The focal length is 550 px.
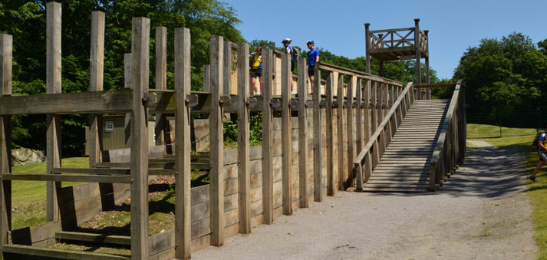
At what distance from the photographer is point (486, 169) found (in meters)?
19.5

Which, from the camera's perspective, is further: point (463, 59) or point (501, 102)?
point (463, 59)

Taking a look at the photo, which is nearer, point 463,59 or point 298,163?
point 298,163

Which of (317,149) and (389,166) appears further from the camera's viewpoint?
(389,166)

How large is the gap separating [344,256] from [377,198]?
6.11 m

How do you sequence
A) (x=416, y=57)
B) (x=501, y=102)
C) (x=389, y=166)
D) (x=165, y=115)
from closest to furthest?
(x=165, y=115) → (x=389, y=166) → (x=416, y=57) → (x=501, y=102)

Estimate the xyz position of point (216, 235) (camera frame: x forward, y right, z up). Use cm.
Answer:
(905, -94, -173)

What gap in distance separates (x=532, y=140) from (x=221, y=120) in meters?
24.2

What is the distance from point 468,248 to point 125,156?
6.89m

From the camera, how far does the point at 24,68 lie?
33.1 metres

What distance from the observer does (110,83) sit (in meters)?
33.1

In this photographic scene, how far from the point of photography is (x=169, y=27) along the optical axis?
37.5 metres

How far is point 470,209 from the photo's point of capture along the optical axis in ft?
38.6

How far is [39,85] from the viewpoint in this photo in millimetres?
31519

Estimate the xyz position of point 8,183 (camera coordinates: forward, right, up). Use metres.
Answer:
(8.03, -3.87, -0.78)

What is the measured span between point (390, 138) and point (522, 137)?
16531 mm

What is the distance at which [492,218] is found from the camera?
1061cm

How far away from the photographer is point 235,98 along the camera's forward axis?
10.3m

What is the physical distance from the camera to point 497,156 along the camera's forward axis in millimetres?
23520

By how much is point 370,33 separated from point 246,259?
841 inches

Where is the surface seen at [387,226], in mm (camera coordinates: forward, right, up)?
(10292, 2144, -1813)

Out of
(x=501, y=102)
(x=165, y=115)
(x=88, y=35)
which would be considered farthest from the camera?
(x=501, y=102)

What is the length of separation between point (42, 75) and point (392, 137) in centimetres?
2287
